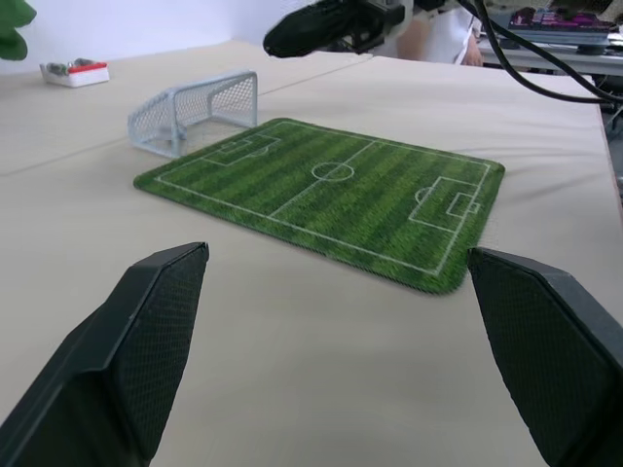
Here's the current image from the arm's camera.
camera to the spot at (281, 156) distance pls
Answer: approximately 32.0 cm
camera to the spot at (258, 193) distance pls
Answer: approximately 26.4 cm
camera to the spot at (482, 160) distance pls
Answer: approximately 32.3 cm
camera to the spot at (295, 128) distance pls
Answer: approximately 38.1 cm
camera to the spot at (474, 260) distance pls
Answer: approximately 10.0 cm
camera to the spot at (511, 325) distance pls
Answer: approximately 8.0 cm
Checking: how far is the spot at (99, 81) from my camera right now?
Answer: approximately 56.0 cm
